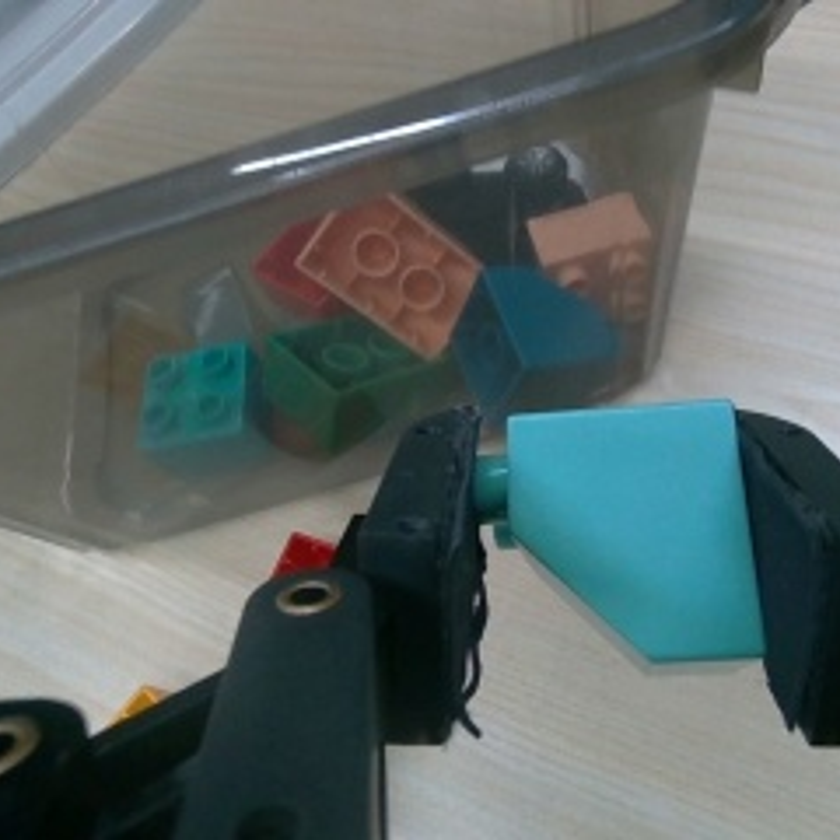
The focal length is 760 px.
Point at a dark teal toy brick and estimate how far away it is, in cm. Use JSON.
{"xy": [204, 383], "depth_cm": 15.7}
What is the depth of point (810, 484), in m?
0.08
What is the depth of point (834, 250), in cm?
24.5
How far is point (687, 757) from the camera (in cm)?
18.2
